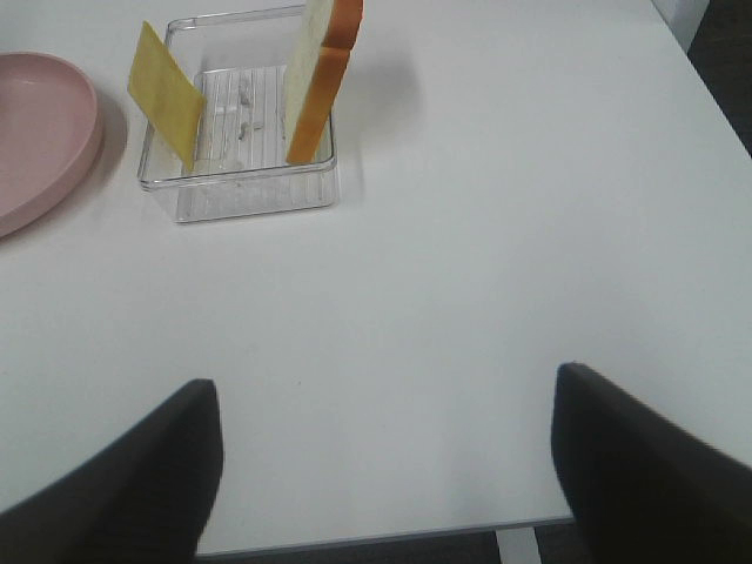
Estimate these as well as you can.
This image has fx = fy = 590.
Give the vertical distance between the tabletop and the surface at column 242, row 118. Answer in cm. Relative to the tabletop, the height of the surface at column 242, row 118 is 0.0 cm.
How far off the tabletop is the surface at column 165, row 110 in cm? Measured up from the tabletop, the surface at column 165, row 110 is at 4.3 cm.
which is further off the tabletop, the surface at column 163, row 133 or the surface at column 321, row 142 The one that's higher is the surface at column 163, row 133.
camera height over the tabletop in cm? The lens's height over the tabletop is 33.1 cm.
